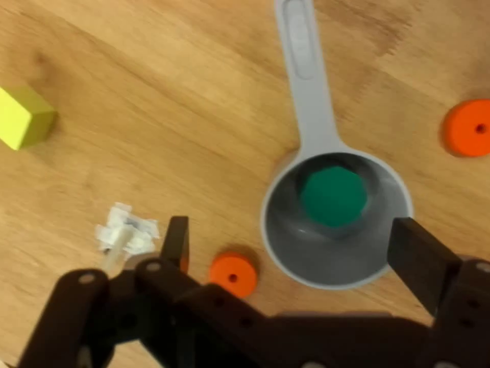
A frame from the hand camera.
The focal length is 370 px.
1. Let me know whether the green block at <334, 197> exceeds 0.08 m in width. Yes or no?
no
